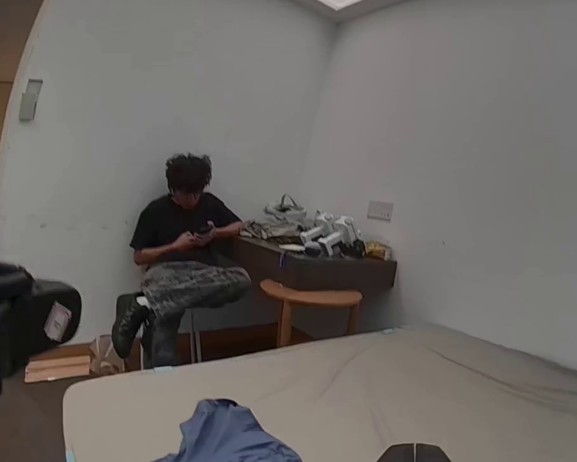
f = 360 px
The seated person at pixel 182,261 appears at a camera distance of 168.7 centimetres.
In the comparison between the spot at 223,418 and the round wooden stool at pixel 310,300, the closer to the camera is the spot at 223,418.
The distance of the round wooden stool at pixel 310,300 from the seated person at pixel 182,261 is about 67.1 centimetres.
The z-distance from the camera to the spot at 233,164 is 225.7 centimetres.
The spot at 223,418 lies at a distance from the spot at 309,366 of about 38.5 centimetres.
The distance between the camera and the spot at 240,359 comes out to 103.0 centimetres.
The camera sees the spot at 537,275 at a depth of 116.2 centimetres.
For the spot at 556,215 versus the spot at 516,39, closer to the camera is the spot at 556,215.
